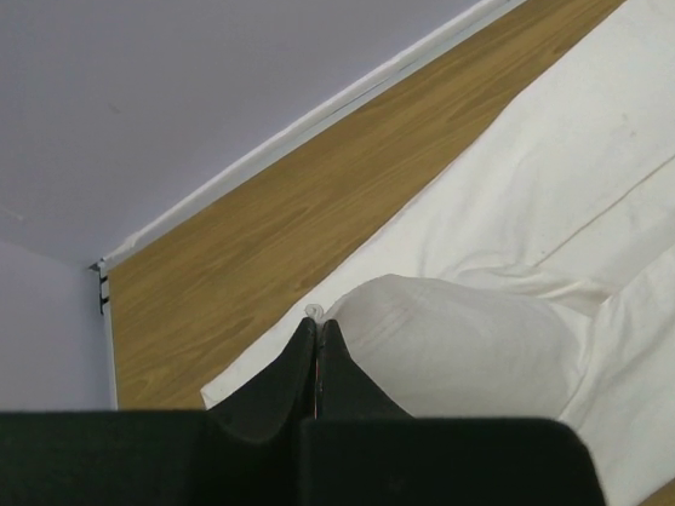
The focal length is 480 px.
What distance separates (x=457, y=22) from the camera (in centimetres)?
45.0

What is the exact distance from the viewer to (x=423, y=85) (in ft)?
1.446

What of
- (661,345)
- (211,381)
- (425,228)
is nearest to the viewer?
(661,345)

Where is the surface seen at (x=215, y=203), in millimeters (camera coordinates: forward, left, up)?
(515, 132, 53)

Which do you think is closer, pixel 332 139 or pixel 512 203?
pixel 512 203

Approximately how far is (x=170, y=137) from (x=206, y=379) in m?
0.240

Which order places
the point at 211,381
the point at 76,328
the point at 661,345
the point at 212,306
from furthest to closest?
the point at 76,328, the point at 212,306, the point at 211,381, the point at 661,345

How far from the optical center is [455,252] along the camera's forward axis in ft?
1.205

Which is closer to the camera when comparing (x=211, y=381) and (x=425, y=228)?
(x=425, y=228)

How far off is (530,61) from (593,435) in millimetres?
296

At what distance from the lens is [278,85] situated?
461 millimetres

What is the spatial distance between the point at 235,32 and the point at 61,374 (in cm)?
38.9

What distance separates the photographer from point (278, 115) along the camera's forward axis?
0.492m

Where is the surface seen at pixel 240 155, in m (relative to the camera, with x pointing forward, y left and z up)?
(0.522, 0.106, 0.106)

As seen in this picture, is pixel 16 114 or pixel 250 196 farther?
pixel 250 196

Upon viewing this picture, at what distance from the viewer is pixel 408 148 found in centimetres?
42.4

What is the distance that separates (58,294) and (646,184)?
588 mm

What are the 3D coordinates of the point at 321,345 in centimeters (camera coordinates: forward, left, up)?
(11.9, 0.4, -2.3)

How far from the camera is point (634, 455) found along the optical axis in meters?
0.264

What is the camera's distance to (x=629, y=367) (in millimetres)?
272

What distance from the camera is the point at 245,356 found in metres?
0.422

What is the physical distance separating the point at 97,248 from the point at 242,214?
0.725 ft

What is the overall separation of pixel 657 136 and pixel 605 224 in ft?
0.237
